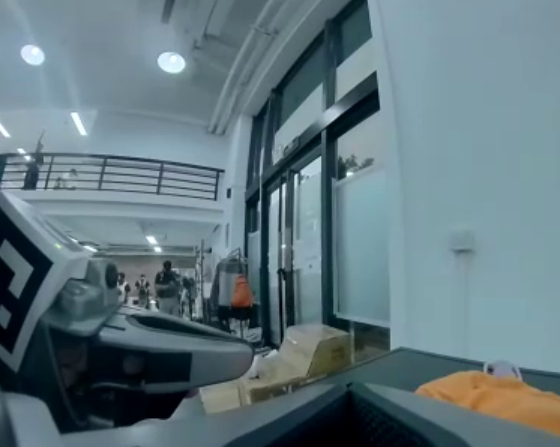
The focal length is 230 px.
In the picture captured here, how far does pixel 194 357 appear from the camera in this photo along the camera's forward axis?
0.120 m

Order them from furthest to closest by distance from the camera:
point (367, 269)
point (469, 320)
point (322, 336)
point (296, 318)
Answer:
point (296, 318) > point (367, 269) > point (322, 336) > point (469, 320)

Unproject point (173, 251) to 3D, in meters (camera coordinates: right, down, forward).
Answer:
(-2.264, 0.516, 4.843)

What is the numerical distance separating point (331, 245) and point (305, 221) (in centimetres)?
57.6

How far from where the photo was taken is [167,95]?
14.220ft

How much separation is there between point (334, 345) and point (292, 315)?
1271mm

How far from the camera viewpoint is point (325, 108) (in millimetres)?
2420

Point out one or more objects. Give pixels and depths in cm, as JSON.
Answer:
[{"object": "cloth", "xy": [532, 407], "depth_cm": 10.9}]

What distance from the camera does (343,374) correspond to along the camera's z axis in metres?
0.474

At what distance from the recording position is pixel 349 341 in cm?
139.6

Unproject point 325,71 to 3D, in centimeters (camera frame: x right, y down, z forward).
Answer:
(44.0, -188.5, 260.4)

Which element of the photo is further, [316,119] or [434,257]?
[316,119]

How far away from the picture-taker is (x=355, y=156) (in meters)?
1.951

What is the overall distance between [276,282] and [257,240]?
95.9cm

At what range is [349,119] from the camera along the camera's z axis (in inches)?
80.81

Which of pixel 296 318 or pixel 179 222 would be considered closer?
pixel 296 318

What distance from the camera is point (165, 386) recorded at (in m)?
0.112

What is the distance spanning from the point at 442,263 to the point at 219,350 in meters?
0.966
